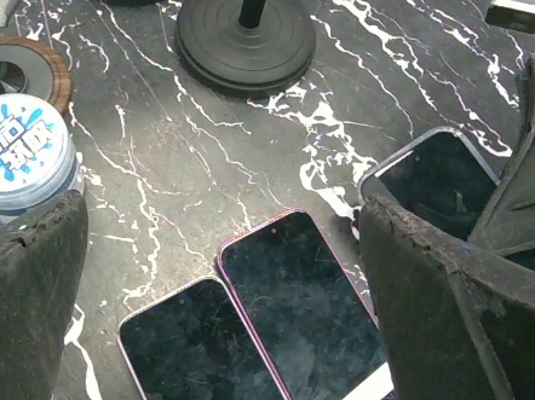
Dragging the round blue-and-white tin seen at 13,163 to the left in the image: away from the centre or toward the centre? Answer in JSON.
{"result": "away from the centre"}
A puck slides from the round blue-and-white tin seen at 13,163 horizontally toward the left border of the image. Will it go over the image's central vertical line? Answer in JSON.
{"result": "no"}
